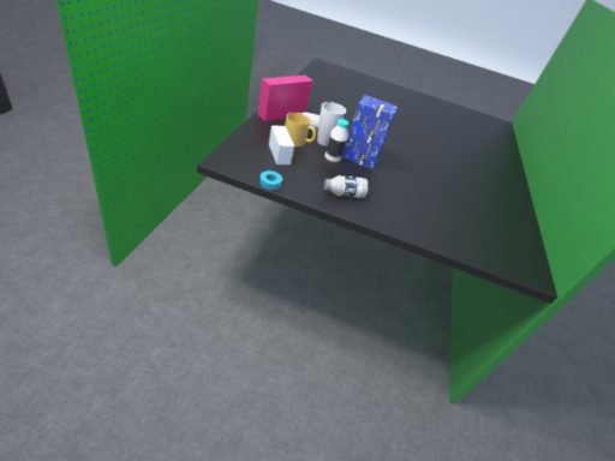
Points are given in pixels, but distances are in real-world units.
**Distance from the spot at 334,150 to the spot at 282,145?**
Approximately 7 in.

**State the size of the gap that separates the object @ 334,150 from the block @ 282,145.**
Approximately 5 in.

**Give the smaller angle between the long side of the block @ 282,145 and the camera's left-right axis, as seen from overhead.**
Approximately 73°.

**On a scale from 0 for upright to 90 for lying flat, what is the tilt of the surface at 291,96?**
Approximately 0°.

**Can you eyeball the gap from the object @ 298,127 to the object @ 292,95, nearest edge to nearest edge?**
Approximately 4 in.

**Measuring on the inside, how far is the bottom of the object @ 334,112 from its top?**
Approximately 5 in.

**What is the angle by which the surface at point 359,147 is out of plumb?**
Approximately 0°.

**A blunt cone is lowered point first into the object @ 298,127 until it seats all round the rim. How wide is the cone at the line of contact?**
Approximately 3 in.

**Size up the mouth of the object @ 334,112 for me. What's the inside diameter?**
Approximately 3 in.

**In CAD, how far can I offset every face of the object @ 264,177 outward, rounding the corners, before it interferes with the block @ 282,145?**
Approximately 3 in.

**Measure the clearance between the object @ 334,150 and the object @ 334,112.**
Approximately 1 in.

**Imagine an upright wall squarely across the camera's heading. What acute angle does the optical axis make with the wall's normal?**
Approximately 41°.

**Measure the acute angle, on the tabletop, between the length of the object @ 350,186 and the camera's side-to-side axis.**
Approximately 7°.

